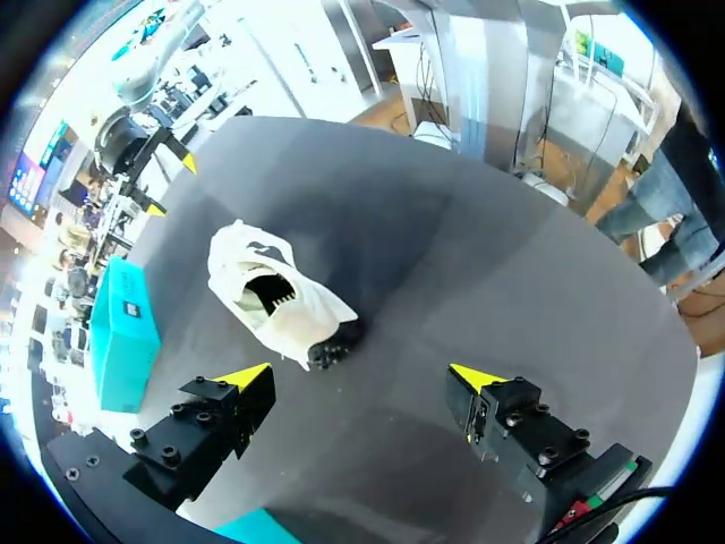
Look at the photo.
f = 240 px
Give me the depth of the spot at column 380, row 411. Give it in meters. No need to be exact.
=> 0.24 m.
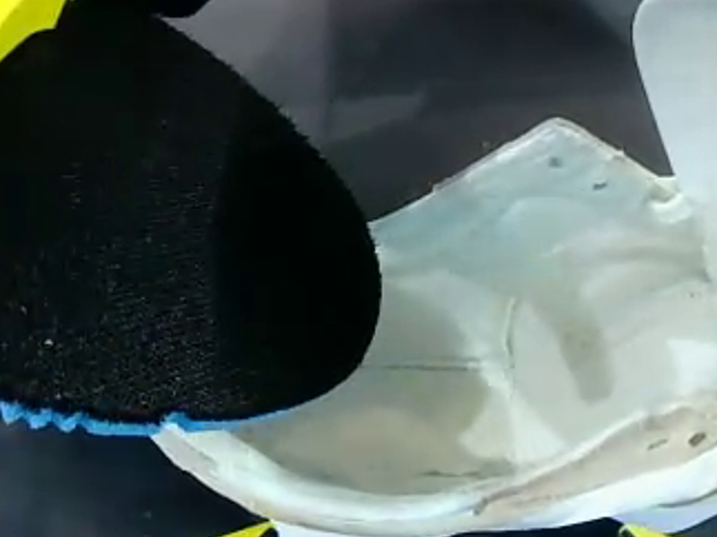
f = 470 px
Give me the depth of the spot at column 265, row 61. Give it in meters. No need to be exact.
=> 0.37 m.
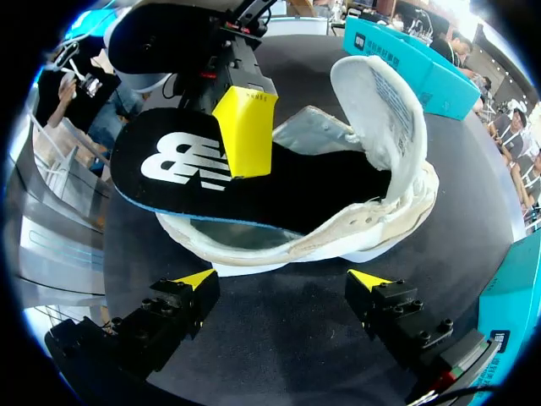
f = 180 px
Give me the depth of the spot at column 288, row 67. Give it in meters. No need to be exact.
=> 0.33 m.
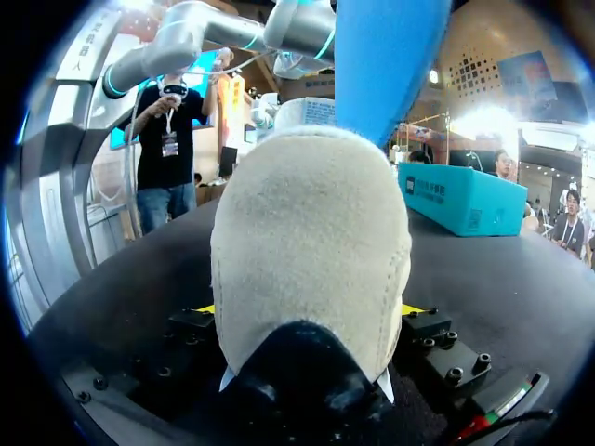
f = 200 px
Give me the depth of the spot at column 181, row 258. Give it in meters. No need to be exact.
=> 0.22 m.
